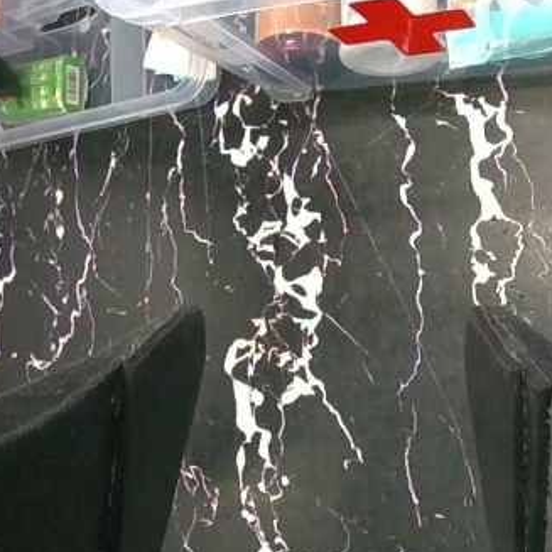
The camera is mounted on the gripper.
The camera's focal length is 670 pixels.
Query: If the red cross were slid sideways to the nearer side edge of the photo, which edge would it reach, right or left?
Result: right
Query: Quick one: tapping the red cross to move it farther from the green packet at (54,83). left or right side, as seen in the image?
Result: left
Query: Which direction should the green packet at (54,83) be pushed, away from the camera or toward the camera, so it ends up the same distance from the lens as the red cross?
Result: toward the camera
